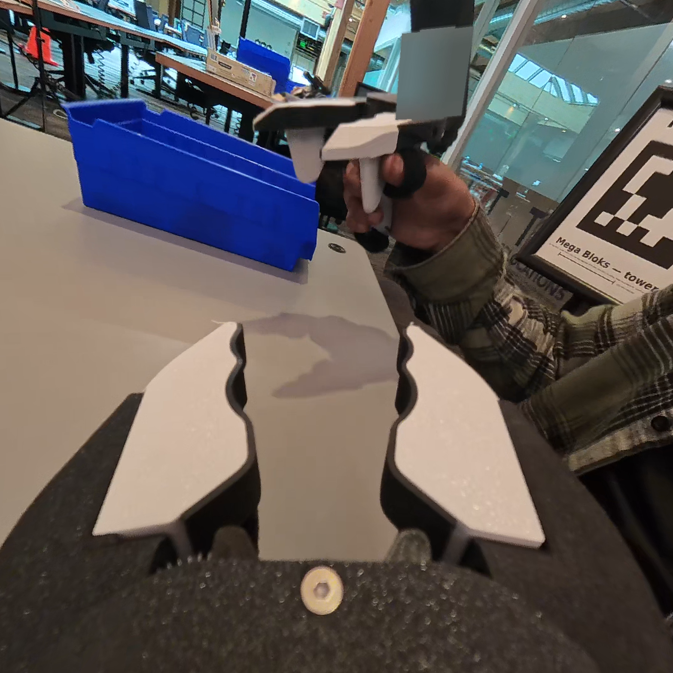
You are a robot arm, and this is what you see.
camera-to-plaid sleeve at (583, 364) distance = 13 in
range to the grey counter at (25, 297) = 11 in
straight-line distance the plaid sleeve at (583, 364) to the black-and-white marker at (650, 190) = 17 in
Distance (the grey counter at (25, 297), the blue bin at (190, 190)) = 8 in
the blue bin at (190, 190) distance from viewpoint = 16 in
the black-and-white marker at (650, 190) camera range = 22 in
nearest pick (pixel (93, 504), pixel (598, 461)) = pixel (93, 504)
